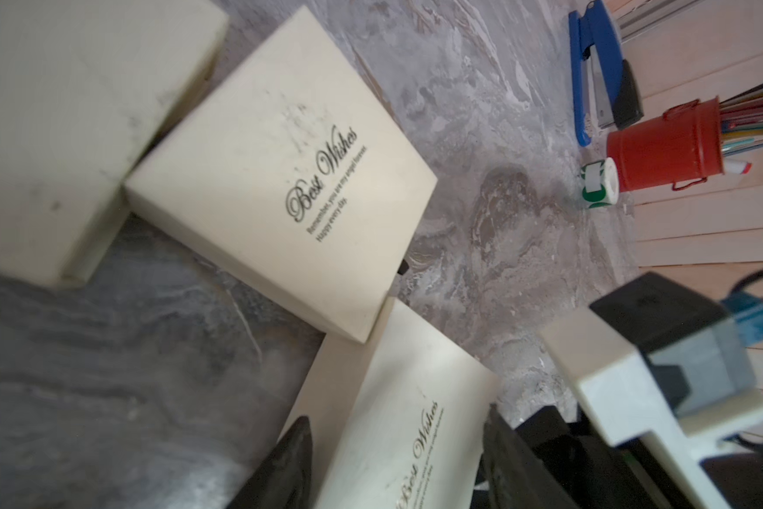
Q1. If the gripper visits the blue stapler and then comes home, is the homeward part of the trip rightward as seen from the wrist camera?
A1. no

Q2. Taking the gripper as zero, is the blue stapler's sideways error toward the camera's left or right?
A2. right

